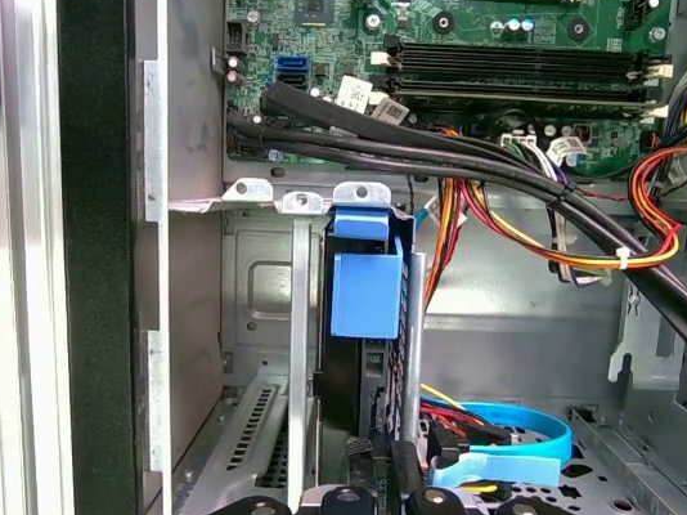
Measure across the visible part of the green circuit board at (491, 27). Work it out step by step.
Actual size ≈ 23.4 cm
Endpoints: (243, 27), (668, 27)
Apparent size = 668 - 243 = 425 px
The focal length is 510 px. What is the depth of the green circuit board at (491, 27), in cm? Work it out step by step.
Depth = focal length × actual size / apparent size = 510 × 23.4 / 425 = 28.1 cm
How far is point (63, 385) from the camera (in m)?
0.326
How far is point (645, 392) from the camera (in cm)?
28.9
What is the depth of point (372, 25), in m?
0.277
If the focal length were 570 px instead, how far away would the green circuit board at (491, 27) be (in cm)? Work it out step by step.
Depth = focal length × actual size / apparent size = 570 × 23.4 / 425 = 31.4 cm
